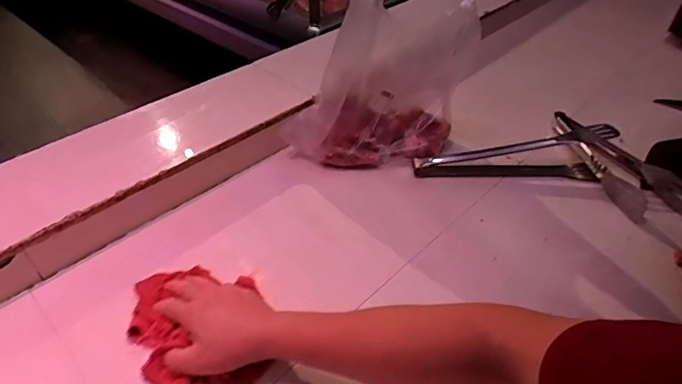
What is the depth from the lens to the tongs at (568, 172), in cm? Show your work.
Edges: (413, 168), (619, 133)
Physical size across the view ≈ 29.4 cm
Size in the image = √((619 - 413)² + (168 - 133)²) = 209 px
Focal length ≈ 470 px
Distance from the camera = focal length × physical size / size in the image = 470 × 29.4 / 209 = 66.1 cm
